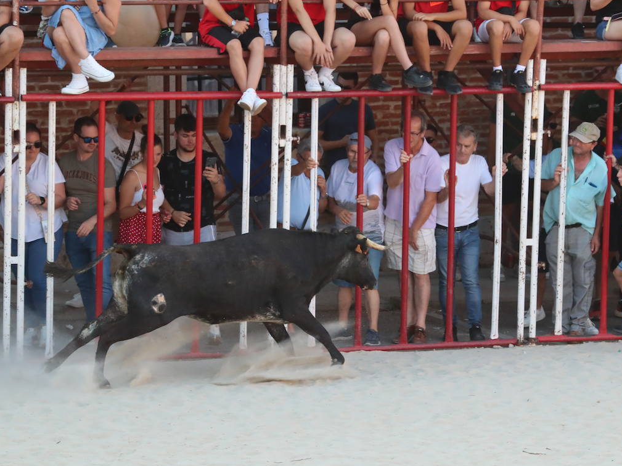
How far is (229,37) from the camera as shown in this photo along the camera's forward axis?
63.5 ft

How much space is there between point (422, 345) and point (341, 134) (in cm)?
264

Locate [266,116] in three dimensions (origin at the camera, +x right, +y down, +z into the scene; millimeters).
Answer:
(-376, -991, 21606)

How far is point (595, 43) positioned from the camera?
2090 cm

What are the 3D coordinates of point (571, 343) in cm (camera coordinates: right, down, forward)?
(217, 92, 2124)

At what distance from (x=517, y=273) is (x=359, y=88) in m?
5.14

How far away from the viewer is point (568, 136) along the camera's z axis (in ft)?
69.6

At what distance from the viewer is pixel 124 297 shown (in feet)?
58.8

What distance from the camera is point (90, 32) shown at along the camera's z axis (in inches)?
745

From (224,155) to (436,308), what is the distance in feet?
9.83

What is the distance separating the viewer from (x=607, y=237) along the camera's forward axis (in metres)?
21.0

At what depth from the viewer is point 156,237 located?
20.1 metres

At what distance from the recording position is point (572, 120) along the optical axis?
989 inches

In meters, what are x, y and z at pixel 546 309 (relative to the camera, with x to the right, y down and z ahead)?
(2.16, 0.70, 23.40)

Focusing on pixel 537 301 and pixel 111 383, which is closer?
pixel 111 383

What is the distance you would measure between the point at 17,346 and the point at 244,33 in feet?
9.67

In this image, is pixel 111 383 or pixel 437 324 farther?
pixel 437 324

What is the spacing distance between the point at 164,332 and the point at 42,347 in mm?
1126

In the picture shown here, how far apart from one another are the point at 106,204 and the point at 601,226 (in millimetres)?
4285

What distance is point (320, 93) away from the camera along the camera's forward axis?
774 inches
